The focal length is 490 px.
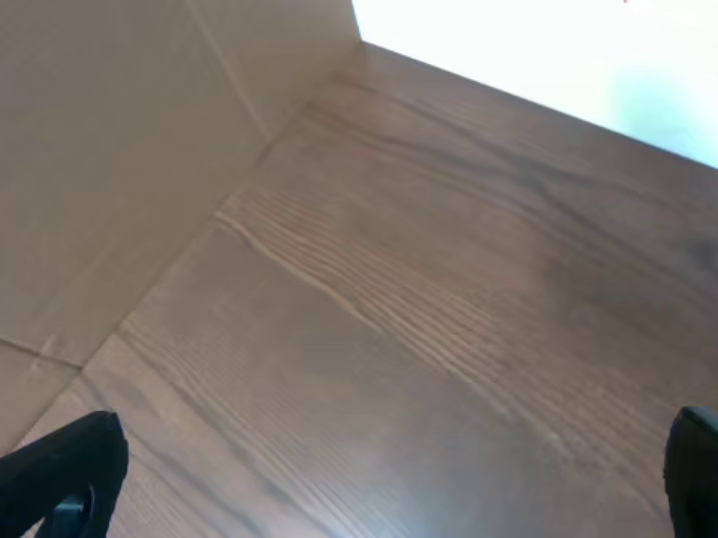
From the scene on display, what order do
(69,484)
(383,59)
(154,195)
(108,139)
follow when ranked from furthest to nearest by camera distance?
(383,59) > (154,195) > (108,139) > (69,484)

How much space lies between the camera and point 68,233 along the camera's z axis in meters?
0.51

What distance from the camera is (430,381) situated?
509mm

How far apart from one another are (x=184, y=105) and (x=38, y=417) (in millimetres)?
424

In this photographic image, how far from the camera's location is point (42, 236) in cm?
48.8

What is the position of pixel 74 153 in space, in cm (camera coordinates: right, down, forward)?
(-28.1, -11.4, 47.3)

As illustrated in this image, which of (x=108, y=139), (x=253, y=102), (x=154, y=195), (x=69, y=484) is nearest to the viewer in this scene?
(x=69, y=484)

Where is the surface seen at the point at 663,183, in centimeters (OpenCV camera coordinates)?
(34.0, -9.6, 54.1)

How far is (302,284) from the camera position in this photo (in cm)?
59.0

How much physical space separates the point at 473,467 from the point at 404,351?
13.3cm

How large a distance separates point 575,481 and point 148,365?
1.594 feet

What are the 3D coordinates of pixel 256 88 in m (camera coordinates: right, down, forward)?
(-0.132, -0.232, 0.622)

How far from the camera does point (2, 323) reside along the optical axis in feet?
1.63

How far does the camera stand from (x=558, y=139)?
593 mm

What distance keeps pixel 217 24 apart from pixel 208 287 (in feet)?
1.01

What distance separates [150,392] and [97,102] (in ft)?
1.08

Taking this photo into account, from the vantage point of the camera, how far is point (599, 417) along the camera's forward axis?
0.46 metres

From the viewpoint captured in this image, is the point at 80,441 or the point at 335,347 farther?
the point at 335,347

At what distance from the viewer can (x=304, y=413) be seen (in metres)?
0.53

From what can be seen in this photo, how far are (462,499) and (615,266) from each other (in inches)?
11.30

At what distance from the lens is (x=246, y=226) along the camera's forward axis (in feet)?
2.12

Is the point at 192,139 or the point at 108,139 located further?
the point at 192,139

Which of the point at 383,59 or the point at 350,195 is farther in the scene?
the point at 383,59
